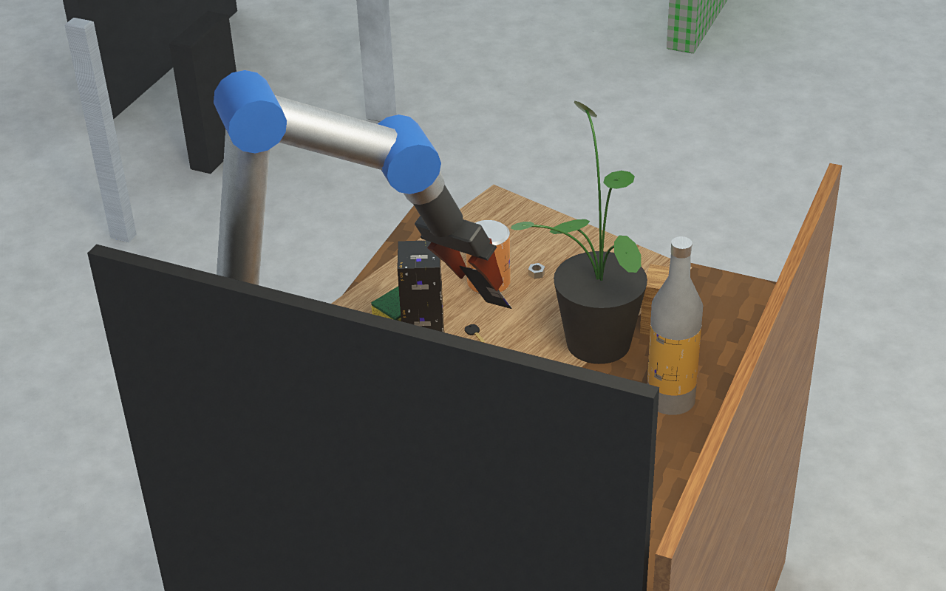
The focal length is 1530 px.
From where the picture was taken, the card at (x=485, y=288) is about 2.21 metres away.
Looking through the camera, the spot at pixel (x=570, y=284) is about 2.40 metres away.
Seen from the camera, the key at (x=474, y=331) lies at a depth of 2.52 metres.
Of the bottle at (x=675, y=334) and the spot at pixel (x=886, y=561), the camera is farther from the spot at pixel (x=886, y=561).
